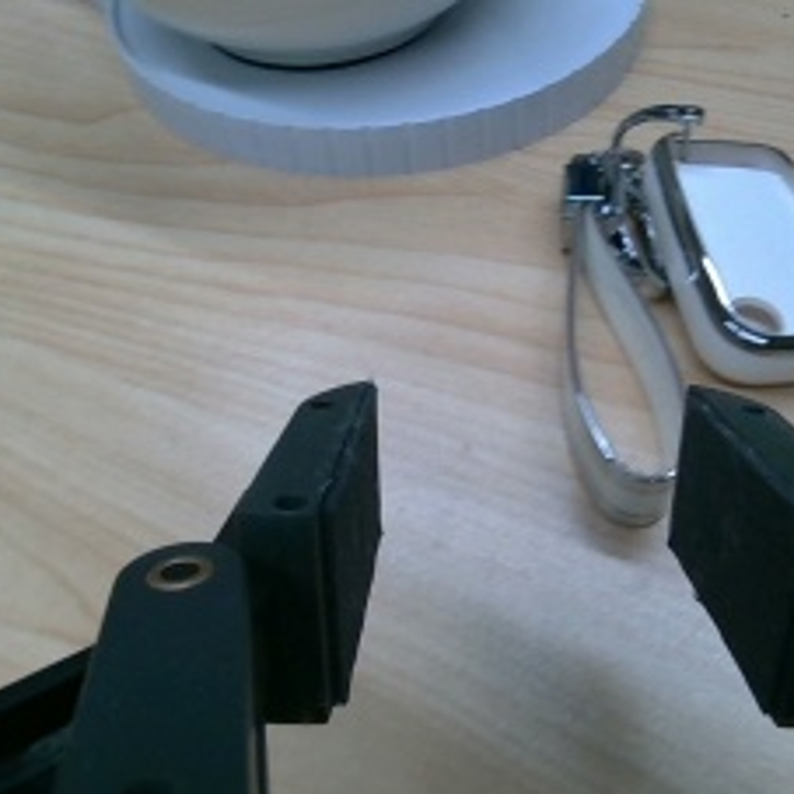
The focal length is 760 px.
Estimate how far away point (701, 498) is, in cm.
9.1
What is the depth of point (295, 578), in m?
0.07
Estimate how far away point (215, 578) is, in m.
0.07
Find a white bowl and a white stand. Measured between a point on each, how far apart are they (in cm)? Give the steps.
White bowl: at (292, 40), depth ≈ 18.6 cm
White stand: at (515, 61), depth ≈ 20.7 cm
Gap in the image plane ≈ 5.6 cm
Depth gap = 20.7 - 18.6 = 2.1 cm
Straight-line distance = √(gap in the image plane² + depth gap²) = √(5.6² + 2.1²) = 6.0 cm
